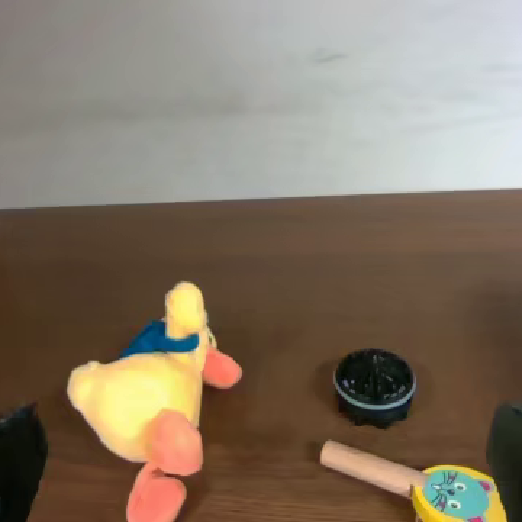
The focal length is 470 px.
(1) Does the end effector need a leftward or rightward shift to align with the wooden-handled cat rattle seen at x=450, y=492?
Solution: Right
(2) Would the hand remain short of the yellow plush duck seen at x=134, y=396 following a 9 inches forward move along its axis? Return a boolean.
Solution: False
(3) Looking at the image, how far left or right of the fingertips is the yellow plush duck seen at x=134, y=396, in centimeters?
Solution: Left 7.7 centimeters
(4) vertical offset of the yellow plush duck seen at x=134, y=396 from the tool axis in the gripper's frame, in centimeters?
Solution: Down 11.4 centimeters
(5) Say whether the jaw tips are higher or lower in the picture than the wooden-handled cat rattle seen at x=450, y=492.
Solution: Higher
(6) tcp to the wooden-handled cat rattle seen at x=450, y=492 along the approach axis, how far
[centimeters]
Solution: 9.2 centimeters
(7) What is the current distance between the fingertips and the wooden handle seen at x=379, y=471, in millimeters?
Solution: 192 millimeters
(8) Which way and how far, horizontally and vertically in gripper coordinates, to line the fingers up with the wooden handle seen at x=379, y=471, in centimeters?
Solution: Right 6.0 centimeters / down 14.5 centimeters
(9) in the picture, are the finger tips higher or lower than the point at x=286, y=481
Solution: Higher
